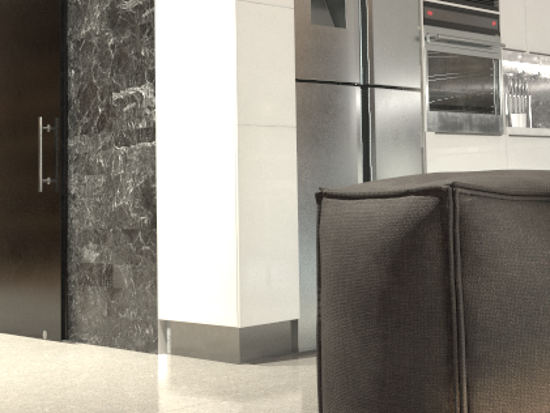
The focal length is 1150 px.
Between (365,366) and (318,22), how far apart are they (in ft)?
12.9

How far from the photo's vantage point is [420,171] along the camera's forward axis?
5.55 metres

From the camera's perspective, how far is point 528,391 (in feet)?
4.23

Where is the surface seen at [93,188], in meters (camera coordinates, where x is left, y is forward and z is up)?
(0.84, 5.71, 0.09)

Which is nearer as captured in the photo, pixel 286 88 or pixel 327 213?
pixel 327 213

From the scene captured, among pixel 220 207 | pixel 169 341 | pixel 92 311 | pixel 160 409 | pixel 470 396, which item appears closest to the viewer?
pixel 470 396

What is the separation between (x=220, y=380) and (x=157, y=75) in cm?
150

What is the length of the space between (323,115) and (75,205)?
1.45 m

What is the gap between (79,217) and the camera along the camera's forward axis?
5830mm

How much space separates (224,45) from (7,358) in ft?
5.61

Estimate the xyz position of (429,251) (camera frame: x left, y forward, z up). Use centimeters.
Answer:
(-17, 130, -5)

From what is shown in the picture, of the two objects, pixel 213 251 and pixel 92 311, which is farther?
pixel 92 311

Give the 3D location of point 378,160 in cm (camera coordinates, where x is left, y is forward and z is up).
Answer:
(-47, 532, 21)

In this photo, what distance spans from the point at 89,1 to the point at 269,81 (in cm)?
131

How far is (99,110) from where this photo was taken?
5.65 m

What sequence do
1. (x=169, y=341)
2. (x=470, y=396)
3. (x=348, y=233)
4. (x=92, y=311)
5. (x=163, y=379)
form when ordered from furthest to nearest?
1. (x=92, y=311)
2. (x=169, y=341)
3. (x=163, y=379)
4. (x=348, y=233)
5. (x=470, y=396)

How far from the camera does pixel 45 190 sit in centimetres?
603

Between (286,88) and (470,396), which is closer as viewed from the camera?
(470,396)

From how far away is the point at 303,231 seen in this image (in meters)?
5.00

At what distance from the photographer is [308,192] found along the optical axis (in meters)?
5.02

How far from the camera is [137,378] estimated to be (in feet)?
15.0

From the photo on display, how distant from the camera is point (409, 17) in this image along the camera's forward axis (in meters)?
5.51

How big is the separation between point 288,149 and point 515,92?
2.36m
